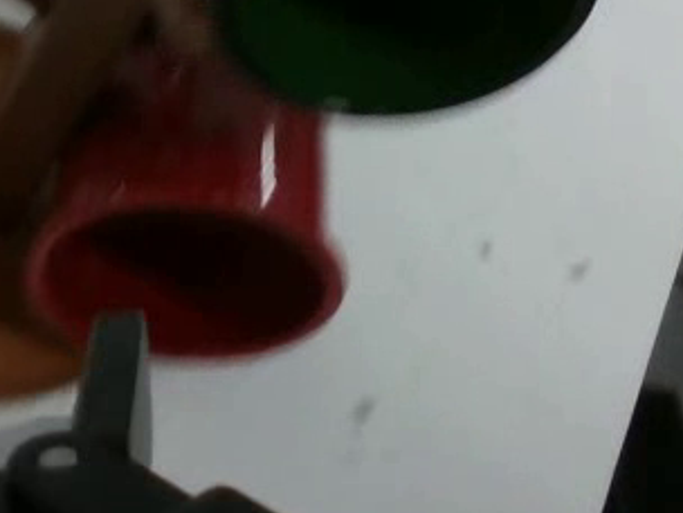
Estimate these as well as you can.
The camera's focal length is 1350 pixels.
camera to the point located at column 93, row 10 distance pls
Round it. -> 0.35 metres
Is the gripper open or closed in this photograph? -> This cannot be determined with confidence, as the gripper's jaws are not both clearly visible.
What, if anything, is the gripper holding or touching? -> The gripper's finger overlaps the rim of the red vessel in the view, but whether it is touching or holding it cannot be confirmed.
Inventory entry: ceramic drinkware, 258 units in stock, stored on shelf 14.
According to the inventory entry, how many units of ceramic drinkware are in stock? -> 258 units
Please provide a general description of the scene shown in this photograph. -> The blurry photograph shows a glossy red cup-like vessel with its opening visible, and part of a dark green rounded vessel at the top edge, against a white surface with a few dark smudges. A dark grey gripper part extends in from the lower left, and indistinct brown and orange shapes appear along the left side.
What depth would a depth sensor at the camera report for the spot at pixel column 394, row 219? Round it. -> 0.57 metres
